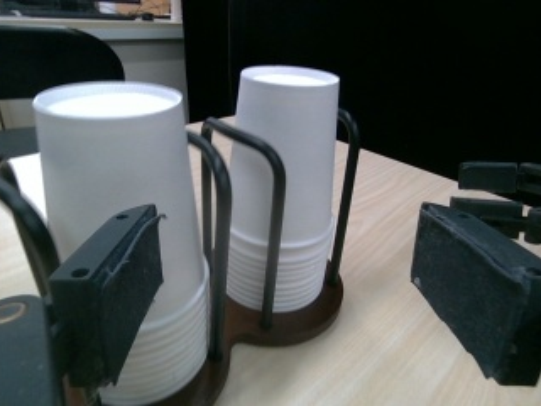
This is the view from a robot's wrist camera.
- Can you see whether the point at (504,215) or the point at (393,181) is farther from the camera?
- the point at (393,181)
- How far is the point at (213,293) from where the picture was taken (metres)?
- 0.176 meters
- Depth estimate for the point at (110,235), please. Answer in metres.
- 0.078 meters
